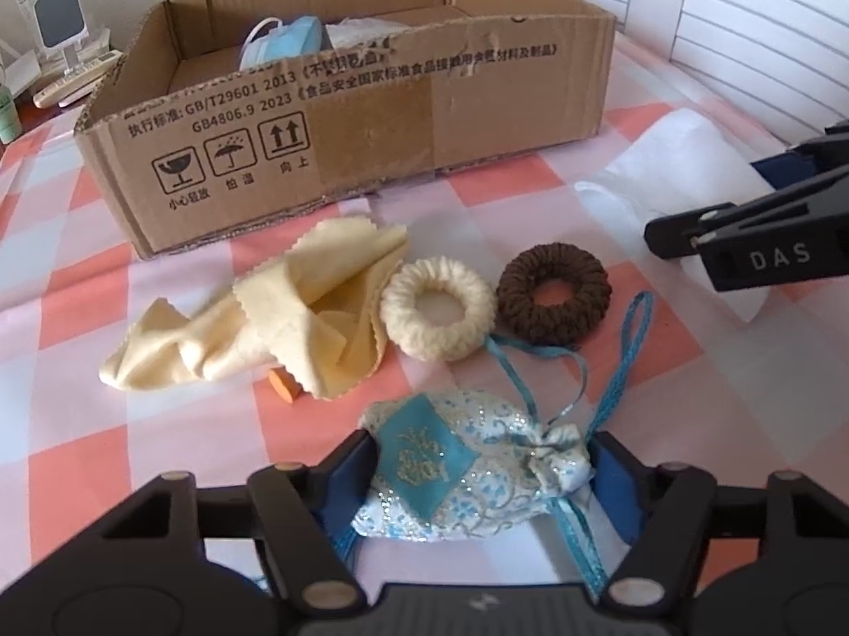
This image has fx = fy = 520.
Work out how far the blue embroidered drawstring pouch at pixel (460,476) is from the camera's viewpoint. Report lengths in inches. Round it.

5in

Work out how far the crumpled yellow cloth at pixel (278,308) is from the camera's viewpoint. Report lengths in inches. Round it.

6in

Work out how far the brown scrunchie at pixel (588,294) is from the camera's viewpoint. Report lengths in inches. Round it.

8in

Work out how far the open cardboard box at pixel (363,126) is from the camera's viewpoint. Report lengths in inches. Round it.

8in

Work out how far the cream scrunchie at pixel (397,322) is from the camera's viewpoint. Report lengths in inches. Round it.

7in

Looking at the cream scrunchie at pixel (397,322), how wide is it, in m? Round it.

0.04m

